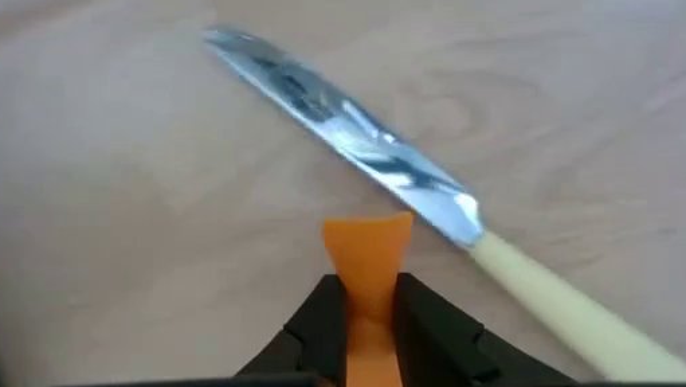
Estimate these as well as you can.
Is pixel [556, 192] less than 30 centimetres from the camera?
yes
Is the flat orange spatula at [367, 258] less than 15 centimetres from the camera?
yes
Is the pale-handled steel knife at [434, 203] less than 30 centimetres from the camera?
yes
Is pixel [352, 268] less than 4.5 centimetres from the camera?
no
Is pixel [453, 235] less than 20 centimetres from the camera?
yes
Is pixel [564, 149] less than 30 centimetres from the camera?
yes
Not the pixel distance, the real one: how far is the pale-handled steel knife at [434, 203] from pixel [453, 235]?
1.2 centimetres
